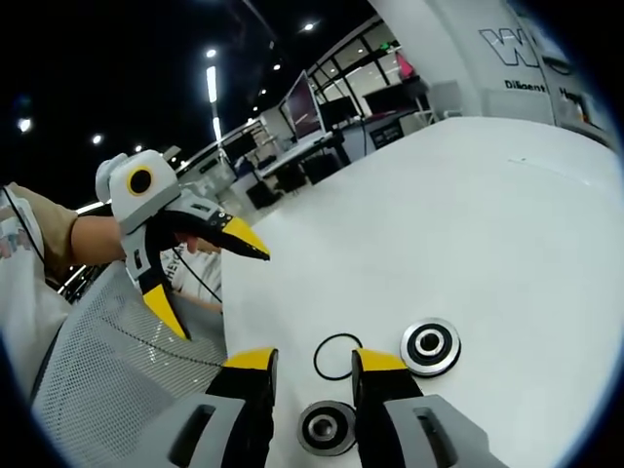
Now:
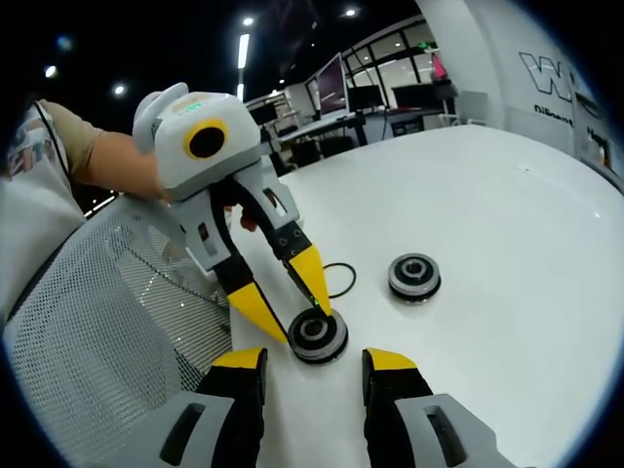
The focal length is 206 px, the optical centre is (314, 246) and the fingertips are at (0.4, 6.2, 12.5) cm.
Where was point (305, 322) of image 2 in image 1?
[313, 420]
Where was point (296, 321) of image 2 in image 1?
[304, 418]
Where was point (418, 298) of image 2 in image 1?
[437, 375]
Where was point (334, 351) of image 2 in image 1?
[346, 449]
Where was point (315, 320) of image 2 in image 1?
[323, 418]
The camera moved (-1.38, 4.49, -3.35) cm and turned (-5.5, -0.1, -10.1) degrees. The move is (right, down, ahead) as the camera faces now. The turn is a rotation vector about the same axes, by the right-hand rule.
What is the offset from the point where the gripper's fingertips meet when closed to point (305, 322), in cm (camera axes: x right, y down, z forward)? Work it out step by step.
Same point in image 1: (313, 420)
Lens distortion: too large to triangulate
Depth by eye ≈ 13.9 cm
Right of the camera ≈ -0.6 cm
Down from the camera ≈ 5.3 cm
Offset = (right, down, depth) − fingertips = (-0.6, 5.3, 13.9) − (0.4, 6.2, 12.5) = (-1.0, -0.9, 1.4) cm
Is that point where the fingertips would close? maybe
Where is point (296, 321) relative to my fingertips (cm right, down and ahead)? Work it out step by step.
Same point in image 1: (304, 418)
Lens distortion: too large to triangulate
Depth by eye ≈ 14.3 cm
Right of the camera ≈ -1.3 cm
Down from the camera ≈ 5.4 cm
Offset = (right, down, depth) − fingertips = (-1.3, 5.4, 14.3) − (0.4, 6.2, 12.5) = (-1.7, -0.8, 1.8) cm
Is that point where the fingertips would close? no
